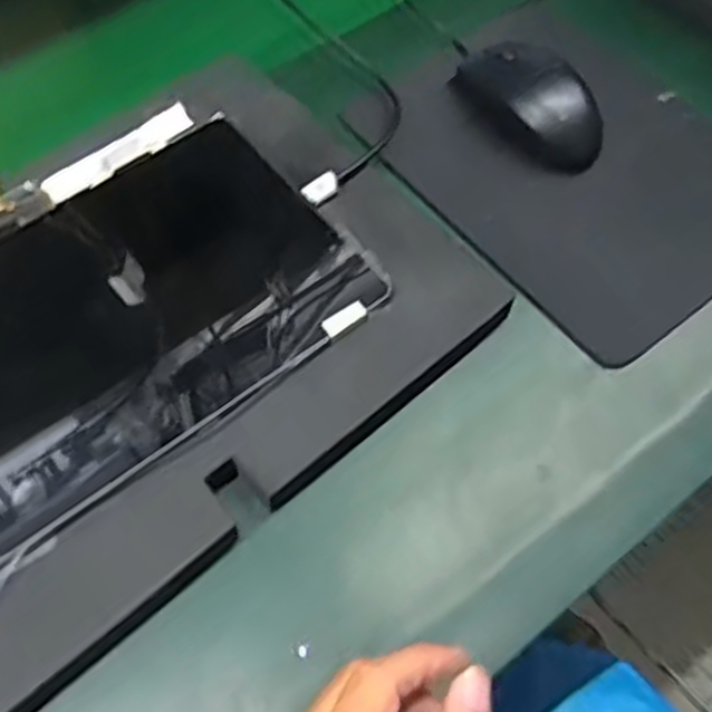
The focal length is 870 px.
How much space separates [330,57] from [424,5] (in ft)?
0.298

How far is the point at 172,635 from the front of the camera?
0.419m

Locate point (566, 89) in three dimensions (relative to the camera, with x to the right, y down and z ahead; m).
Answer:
(0.136, -0.174, 0.569)

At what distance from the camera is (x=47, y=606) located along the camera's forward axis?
0.401 m

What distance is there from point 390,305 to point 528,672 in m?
0.335

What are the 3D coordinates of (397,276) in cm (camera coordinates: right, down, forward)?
(2.3, -4.6, 49.8)

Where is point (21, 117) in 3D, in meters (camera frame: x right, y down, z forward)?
(-0.376, -0.268, 0.945)

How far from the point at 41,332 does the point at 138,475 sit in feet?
1.378

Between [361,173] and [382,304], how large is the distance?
9.4 centimetres

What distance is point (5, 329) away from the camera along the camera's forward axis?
0.777 metres

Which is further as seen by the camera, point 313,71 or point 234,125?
point 313,71

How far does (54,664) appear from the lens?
0.399m

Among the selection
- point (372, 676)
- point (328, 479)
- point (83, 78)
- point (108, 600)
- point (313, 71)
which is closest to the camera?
point (372, 676)

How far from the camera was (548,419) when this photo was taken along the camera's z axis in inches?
19.26

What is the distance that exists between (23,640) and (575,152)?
42.9 cm

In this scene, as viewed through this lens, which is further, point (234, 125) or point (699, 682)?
point (699, 682)

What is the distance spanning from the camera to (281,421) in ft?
1.489

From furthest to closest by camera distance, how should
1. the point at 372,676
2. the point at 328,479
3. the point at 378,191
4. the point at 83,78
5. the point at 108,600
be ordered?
the point at 83,78
the point at 378,191
the point at 328,479
the point at 108,600
the point at 372,676

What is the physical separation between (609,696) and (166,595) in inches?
13.99

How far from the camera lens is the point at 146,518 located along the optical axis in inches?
16.65

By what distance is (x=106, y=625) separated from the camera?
41.1 cm

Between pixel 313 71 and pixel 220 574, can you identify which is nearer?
pixel 220 574

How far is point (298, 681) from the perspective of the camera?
42.0 centimetres
